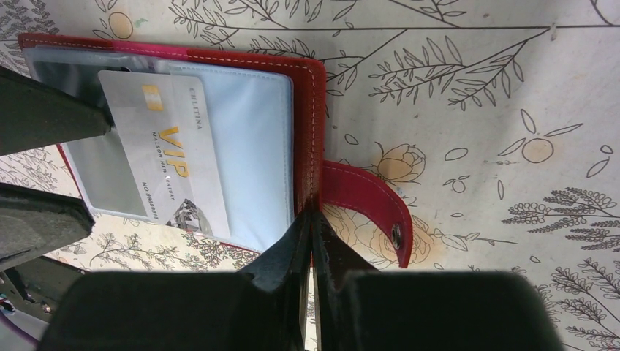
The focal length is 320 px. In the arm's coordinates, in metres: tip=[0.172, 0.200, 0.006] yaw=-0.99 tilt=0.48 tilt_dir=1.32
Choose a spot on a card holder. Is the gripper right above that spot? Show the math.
Card holder: pixel (334, 183)
Going straight down, the gripper lands at: (314, 212)
Error right in the picture ≈ 0.010 m
Error up in the picture ≈ 0.021 m
Picture right, in the arm's axes = (cos(yaw), sin(yaw)) = (cos(-0.99), sin(-0.99)) = (0.549, -0.836)
Picture up, in the arm's axes = (-sin(yaw), cos(yaw)) = (0.836, 0.549)
Move = error right × picture right + error up × picture up = 0.010 × (0.549, -0.836) + 0.021 × (0.836, 0.549) = (0.023, 0.003) m
New position = tip + move = (0.172, 0.200) + (0.023, 0.003) = (0.195, 0.203) m
Length of the move = √(0.023² + 0.003²) = 0.023 m
Lined up (within 0.02 m)? 0.023 ≥ 0.02, so no
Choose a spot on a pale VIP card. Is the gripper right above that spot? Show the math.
Pale VIP card: pixel (156, 102)
Going straight down, the gripper lands at: (314, 212)
Error right in the picture ≈ -0.070 m
Error up in the picture ≈ 0.051 m
Picture right, in the arm's axes = (cos(yaw), sin(yaw)) = (cos(-0.99), sin(-0.99)) = (0.549, -0.836)
Picture up, in the arm's axes = (-sin(yaw), cos(yaw)) = (0.836, 0.549)
Move = error right × picture right + error up × picture up = -0.070 × (0.549, -0.836) + 0.051 × (0.836, 0.549) = (0.004, 0.087) m
New position = tip + move = (0.172, 0.200) + (0.004, 0.087) = (0.176, 0.287) m
Length of the move = √(0.004² + 0.087²) = 0.087 m
Lined up (within 0.02 m)? 0.087 ≥ 0.02, so no
